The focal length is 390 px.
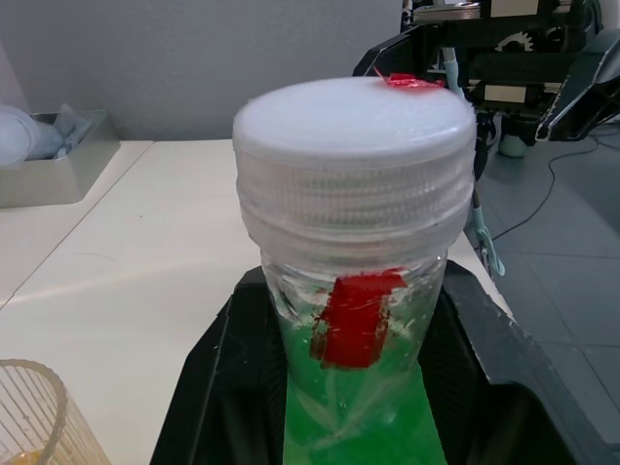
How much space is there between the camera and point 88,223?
39.7 centimetres

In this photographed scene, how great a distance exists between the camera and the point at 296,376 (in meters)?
0.074

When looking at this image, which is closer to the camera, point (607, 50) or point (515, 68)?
point (607, 50)

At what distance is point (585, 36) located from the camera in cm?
15.2

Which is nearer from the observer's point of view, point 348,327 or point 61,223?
point 348,327

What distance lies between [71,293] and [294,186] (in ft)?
1.087

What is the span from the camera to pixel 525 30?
0.538 feet

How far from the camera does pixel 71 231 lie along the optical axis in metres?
0.386

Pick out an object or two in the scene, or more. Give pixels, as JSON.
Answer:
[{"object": "white cap", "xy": [355, 125]}]

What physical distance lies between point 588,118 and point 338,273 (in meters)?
0.105

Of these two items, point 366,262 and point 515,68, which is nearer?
point 366,262

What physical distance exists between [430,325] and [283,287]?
30mm

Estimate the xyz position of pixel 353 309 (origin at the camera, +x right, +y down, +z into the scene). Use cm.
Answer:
(0.6, 1.2, 5.8)

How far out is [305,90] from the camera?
66mm

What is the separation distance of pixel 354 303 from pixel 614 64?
0.369 feet

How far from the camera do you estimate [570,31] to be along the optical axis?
153 millimetres

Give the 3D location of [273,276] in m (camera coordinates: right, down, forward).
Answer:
(-0.006, 0.007, 0.063)

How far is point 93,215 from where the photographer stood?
1.345 feet
